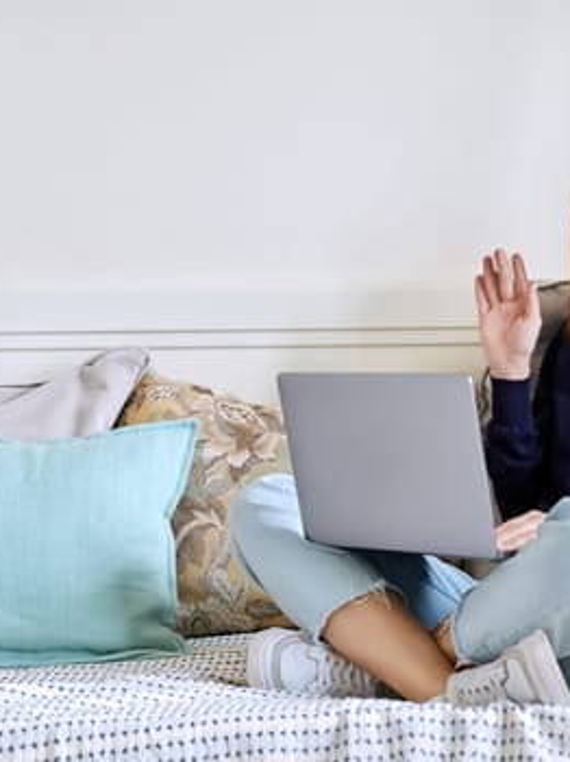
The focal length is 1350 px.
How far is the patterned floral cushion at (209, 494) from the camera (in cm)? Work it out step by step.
Edge pixels: (152, 372), (197, 637)
Real size ≈ 32.5 cm
Apparent size = √((197 - 152)² + (637 - 372)²) = 269 px
Distance = focal length · real size / apparent size = 1350 · 32.5 / 269 = 163.1 cm
